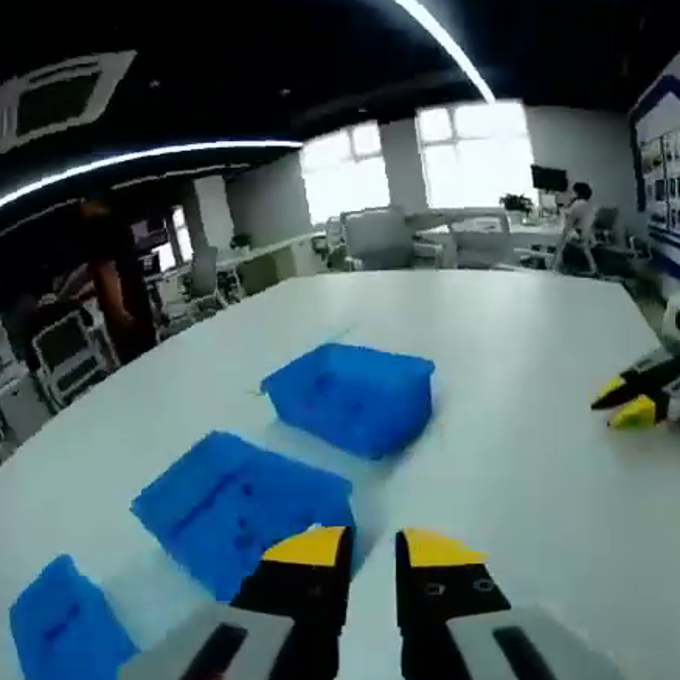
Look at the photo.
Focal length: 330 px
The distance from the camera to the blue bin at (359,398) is 39.8 centimetres.
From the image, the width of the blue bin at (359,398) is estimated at 19.2 centimetres.
